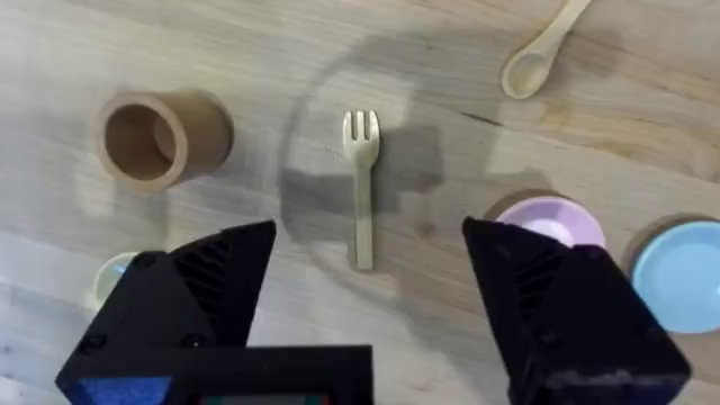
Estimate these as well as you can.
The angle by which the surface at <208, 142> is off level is 89 degrees.
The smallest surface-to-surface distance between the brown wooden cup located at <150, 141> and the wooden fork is 8 centimeters.
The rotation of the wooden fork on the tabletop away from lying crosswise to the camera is 89 degrees.
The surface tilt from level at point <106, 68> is 0 degrees.
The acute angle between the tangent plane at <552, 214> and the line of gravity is 71 degrees.
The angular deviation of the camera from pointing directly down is 15 degrees.
